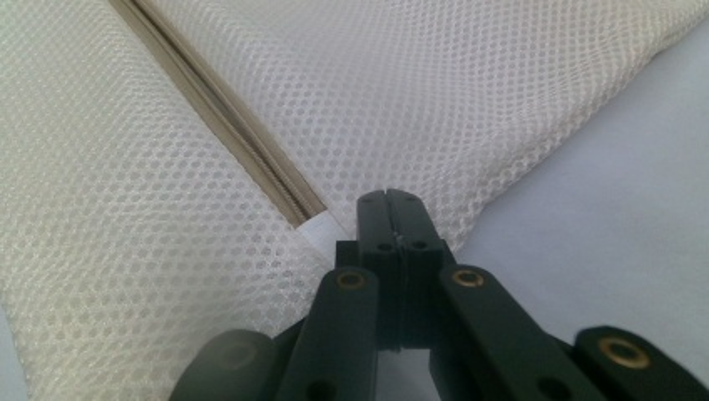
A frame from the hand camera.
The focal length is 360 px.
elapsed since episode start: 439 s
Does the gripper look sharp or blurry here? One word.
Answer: Blurry
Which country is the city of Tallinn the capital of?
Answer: Estonia
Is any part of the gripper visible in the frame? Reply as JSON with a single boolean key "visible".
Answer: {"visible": true}
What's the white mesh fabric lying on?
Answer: It is lying on a plain, pale, smooth surface.
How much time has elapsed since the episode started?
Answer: 439 s have elapsed since the episode started.
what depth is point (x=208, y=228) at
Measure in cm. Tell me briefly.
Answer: Its depth is about 9.5 cm.
